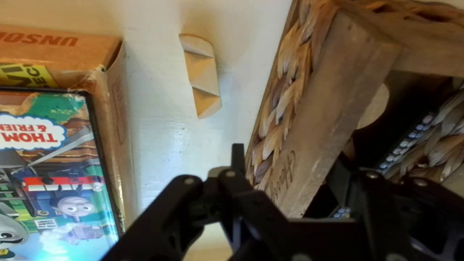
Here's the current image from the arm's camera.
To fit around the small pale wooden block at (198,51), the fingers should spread 2 cm.
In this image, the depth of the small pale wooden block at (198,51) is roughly 20 cm.
